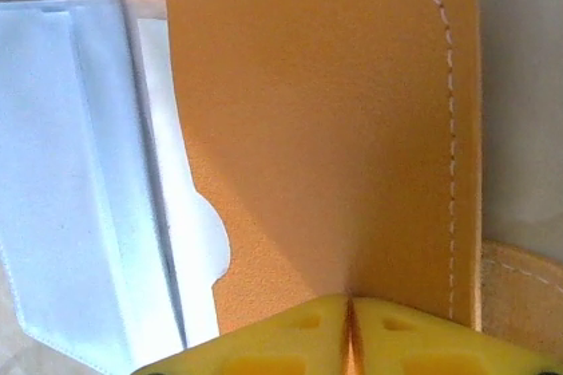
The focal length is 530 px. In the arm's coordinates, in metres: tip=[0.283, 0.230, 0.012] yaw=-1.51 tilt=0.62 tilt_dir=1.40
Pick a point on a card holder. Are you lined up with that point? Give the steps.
Card holder: pixel (317, 133)
Where the gripper would land if lowered vertically: (370, 311)
Offset right in the picture ~ -0.006 m
Offset up in the picture ~ 0.035 m
Picture right, in the arm's axes = (cos(yaw), sin(yaw)) = (cos(-1.51), sin(-1.51)) = (0.061, -0.998)
Picture up, in the arm's axes = (-sin(yaw), cos(yaw)) = (0.998, 0.061)
Move = offset right * picture right + offset up * picture up = -0.006 * (0.061, -0.998) + 0.035 * (0.998, 0.061) = (0.035, 0.008) m
Goal = tip + move = (0.283, 0.230) + (0.035, 0.008) = (0.318, 0.238) m
Length of the move = sqrt(0.035**2 + 0.008**2) = 0.036 m
Lined up (within 0.02 m)? 0.036 >= 0.02, so no
